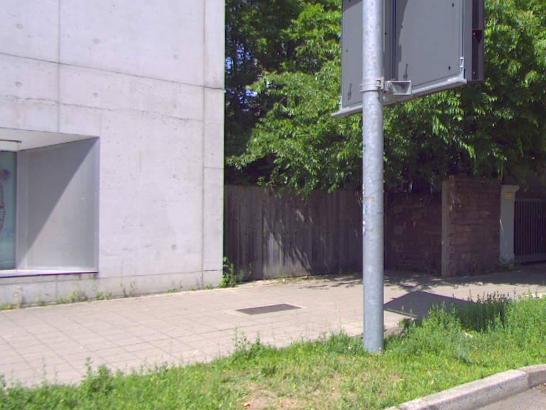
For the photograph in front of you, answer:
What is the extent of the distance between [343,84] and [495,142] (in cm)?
420

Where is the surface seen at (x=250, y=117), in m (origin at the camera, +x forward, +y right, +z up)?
(14.73, -0.51, 2.11)

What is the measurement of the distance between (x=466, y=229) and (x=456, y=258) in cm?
72

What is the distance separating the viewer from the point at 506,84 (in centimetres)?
1001

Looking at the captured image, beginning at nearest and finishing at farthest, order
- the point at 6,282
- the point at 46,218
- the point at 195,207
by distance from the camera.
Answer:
the point at 6,282 < the point at 46,218 < the point at 195,207

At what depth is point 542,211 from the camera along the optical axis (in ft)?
53.2

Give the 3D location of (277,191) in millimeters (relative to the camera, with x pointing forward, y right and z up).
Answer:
(12039, 116, 259)

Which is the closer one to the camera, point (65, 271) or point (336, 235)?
point (65, 271)

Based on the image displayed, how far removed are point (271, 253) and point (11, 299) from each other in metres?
4.93

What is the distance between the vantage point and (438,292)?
995cm

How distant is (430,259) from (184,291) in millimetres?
5754

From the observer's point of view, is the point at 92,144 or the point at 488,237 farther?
the point at 488,237

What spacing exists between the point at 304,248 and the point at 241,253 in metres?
1.57

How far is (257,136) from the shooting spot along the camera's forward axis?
1101 cm

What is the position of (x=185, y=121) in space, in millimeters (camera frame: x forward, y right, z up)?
(10679, -1495, 1443)

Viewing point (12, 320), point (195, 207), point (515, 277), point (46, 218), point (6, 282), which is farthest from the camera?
point (515, 277)

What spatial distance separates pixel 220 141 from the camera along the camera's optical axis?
11065 mm

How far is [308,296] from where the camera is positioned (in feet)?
31.7

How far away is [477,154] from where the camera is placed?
10.5 metres

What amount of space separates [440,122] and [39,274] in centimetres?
692

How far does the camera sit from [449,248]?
12.4 m

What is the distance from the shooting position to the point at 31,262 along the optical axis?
9.79 metres

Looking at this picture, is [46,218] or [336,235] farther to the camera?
[336,235]
